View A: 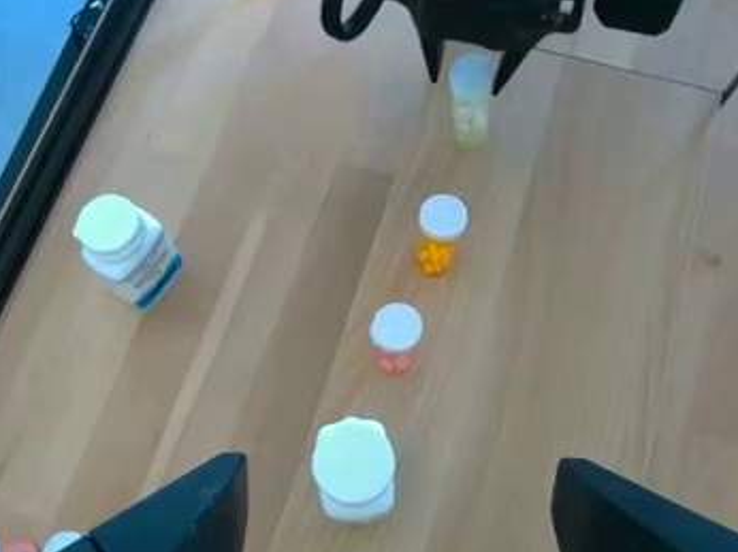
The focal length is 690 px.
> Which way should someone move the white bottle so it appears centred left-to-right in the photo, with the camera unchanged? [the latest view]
right
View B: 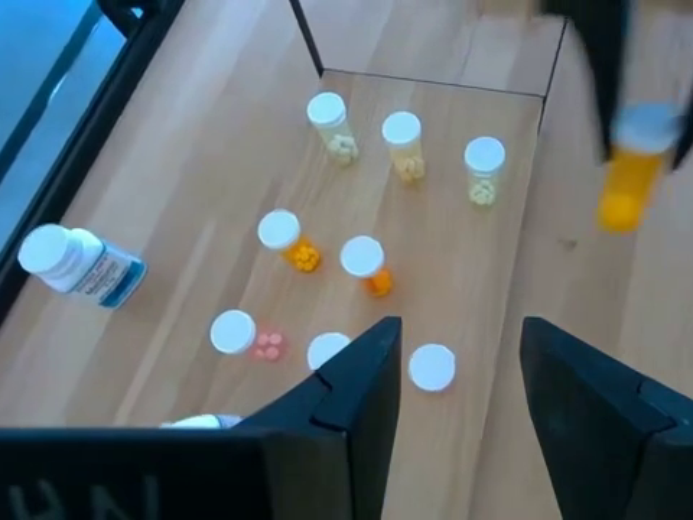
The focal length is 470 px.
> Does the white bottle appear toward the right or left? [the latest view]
left
